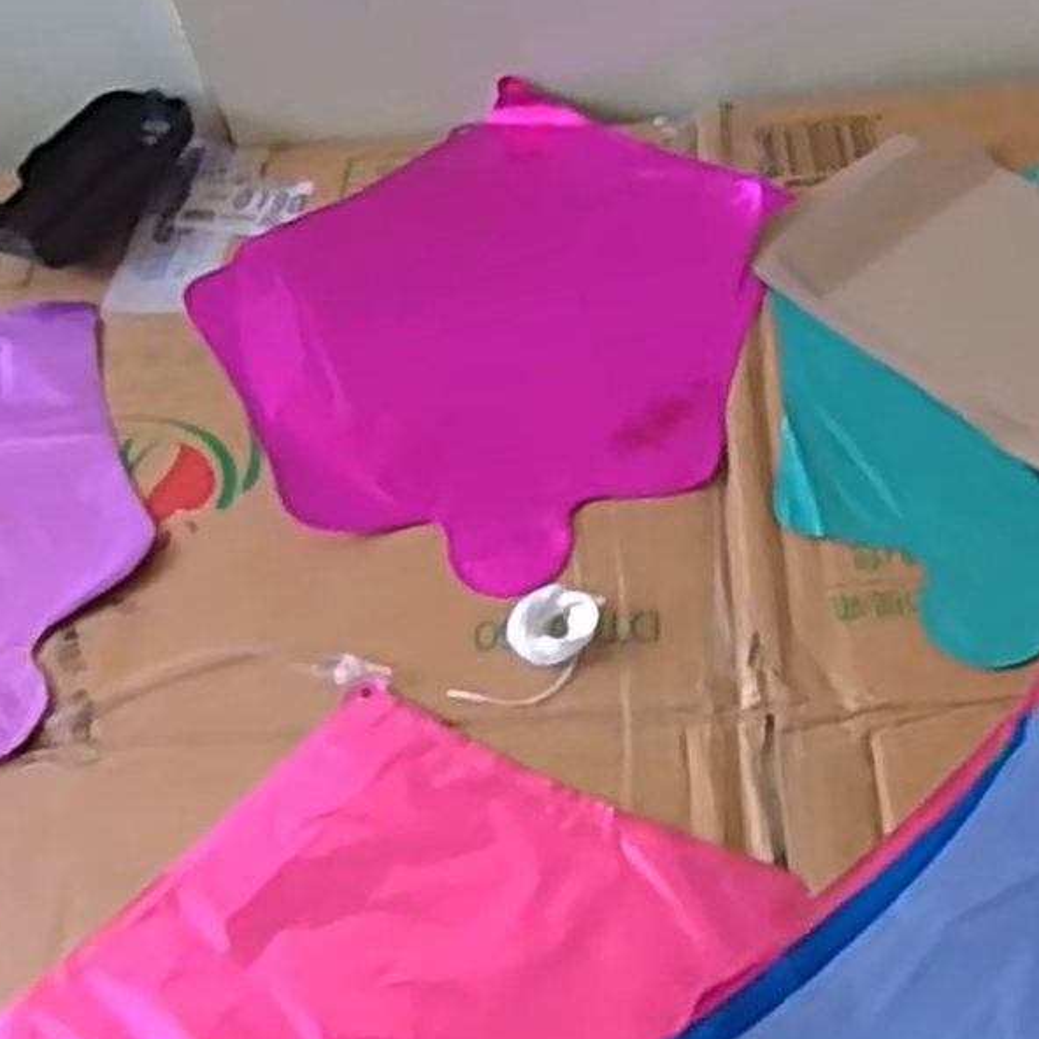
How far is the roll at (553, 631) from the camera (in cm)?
46.4
